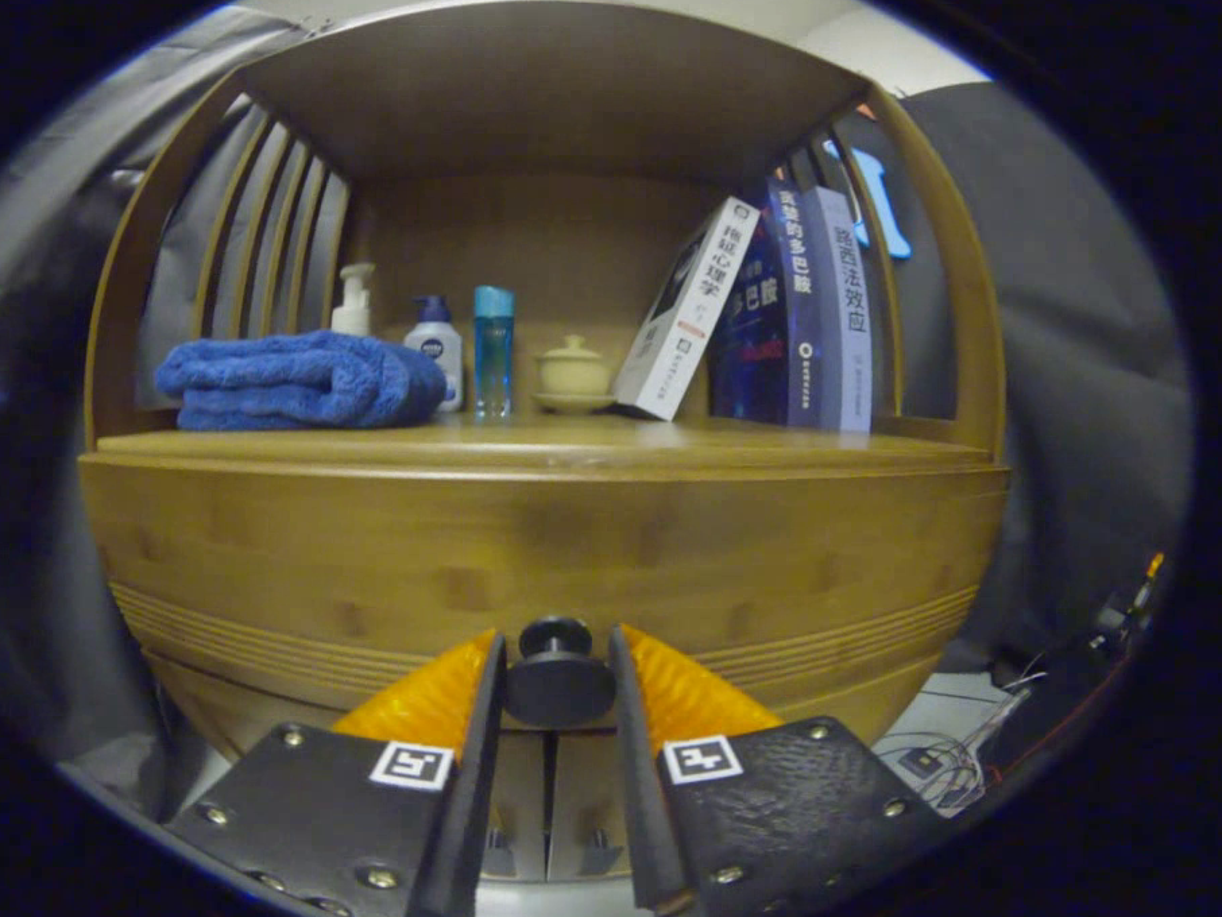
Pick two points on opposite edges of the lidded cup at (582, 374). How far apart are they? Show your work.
Physical size ≈ 7.0 cm
Edges: (537, 374), (611, 374)
Apparent size = 611 − 537 = 74 px
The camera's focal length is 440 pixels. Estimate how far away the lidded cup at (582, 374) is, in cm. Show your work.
Distance = focal length × physical size / apparent size = 440 × 7.0 / 74 = 41.6 cm
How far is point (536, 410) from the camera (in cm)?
45.3
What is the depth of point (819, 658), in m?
0.17
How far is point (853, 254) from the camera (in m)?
0.27
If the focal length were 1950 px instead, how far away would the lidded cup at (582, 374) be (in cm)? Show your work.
Distance = focal length × physical size / apparent size = 1950 × 7.0 / 74 = 184.5 cm
